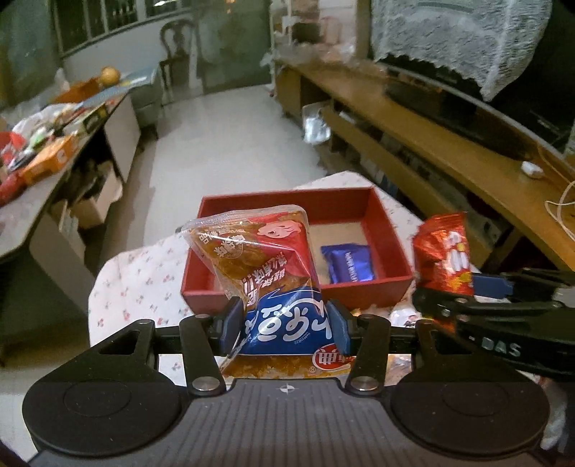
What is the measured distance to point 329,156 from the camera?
37.78 inches

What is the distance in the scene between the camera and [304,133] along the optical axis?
105.9 centimetres

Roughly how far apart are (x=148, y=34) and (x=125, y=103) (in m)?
2.663

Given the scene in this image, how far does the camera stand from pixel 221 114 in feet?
5.684

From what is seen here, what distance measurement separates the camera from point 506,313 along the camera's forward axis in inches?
4.01

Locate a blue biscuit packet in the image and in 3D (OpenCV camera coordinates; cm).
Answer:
[347,263], at (8.6, 3.1, 39.0)

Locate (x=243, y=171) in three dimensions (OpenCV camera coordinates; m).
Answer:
(-0.198, -0.313, 1.153)

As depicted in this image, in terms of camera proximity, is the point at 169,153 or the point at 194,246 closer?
the point at 194,246

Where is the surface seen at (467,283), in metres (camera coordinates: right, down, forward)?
(0.144, 0.033, 0.182)

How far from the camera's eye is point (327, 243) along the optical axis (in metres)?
0.444

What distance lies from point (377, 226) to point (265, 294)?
31.7cm

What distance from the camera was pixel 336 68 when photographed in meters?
0.970

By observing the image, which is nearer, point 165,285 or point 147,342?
point 147,342

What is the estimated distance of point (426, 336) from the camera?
3.19 inches

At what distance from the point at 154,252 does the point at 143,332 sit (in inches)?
15.37

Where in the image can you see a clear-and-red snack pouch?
(259,252)

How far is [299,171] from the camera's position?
113.8 cm

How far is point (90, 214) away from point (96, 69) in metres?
3.466

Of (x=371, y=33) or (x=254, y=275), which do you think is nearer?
(x=254, y=275)
